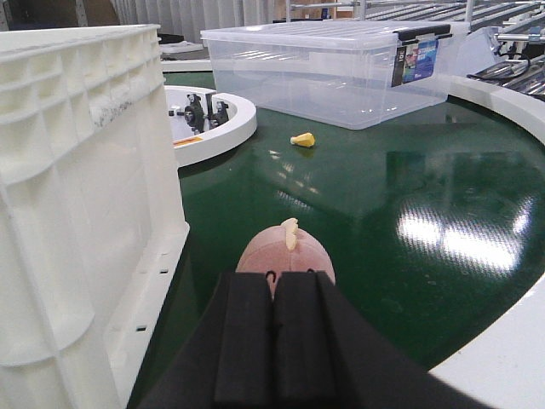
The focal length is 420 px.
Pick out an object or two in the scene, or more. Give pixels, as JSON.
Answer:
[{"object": "clear lidded plastic tub", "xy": [331, 77]}]

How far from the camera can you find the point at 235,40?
1.011m

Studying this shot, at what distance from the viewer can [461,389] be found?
251 mm

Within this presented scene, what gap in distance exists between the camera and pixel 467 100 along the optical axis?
980 millimetres

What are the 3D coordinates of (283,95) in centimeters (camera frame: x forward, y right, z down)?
(96.1, 3.4, -21.3)

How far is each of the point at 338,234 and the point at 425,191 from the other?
0.537 feet

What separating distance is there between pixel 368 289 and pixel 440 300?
60mm

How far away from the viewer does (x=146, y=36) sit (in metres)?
0.353

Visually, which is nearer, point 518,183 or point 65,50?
point 65,50

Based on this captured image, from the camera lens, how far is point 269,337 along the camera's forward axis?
0.088 metres

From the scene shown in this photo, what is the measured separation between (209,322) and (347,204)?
45.4 cm

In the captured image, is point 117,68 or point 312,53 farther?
point 312,53

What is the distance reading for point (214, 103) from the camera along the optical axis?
1.020 metres

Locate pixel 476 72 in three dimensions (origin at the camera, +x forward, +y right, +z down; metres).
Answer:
(1.418, 0.699, -0.393)

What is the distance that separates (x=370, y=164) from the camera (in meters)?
0.657

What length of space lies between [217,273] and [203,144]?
31.9 centimetres

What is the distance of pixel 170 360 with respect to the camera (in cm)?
31.3

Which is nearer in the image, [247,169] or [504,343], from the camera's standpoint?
[504,343]
